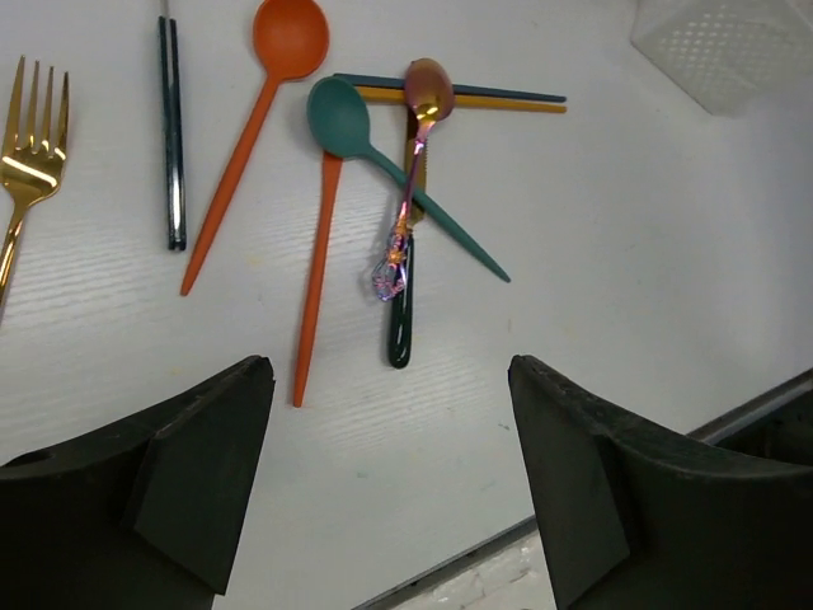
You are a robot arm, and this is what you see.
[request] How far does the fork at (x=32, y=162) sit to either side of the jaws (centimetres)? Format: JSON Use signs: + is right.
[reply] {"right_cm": -16.7}
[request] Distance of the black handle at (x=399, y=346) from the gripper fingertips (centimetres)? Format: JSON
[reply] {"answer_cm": 15.3}
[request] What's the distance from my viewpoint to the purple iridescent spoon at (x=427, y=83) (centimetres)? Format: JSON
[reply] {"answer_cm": 30.8}
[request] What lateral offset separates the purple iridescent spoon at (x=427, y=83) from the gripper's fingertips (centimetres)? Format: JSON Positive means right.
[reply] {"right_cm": 1.7}
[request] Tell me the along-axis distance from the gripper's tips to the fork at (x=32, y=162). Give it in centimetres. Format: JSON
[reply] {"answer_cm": 11.4}
